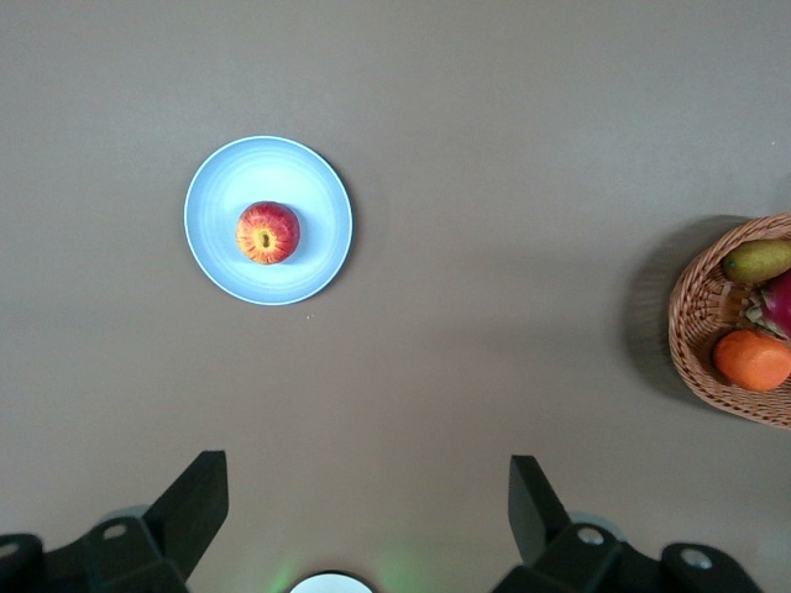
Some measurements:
Question: If this photo were mirrored left-to-right, would the apple then appear to the right of the fuzzy yellow-green fruit located at column 759, row 260?
Answer: yes

Question: If a sideways scanning beam hits the fuzzy yellow-green fruit located at column 759, row 260 after the apple, is it travelling toward the left or right?
Answer: right

Question: When resizing the outline of the blue plate located at column 253, row 169 to match the apple, would a scale factor below 1 be an error?
Answer: no

Question: Is the statement that the blue plate located at column 253, row 169 outsizes the apple in real life untrue?
Answer: no

Question: Suppose a robot must pull the blue plate located at column 253, row 169, not push it, so it lines up with the image centre. Which side of the blue plate located at column 253, row 169 should the gripper hold, right or left?
Answer: right

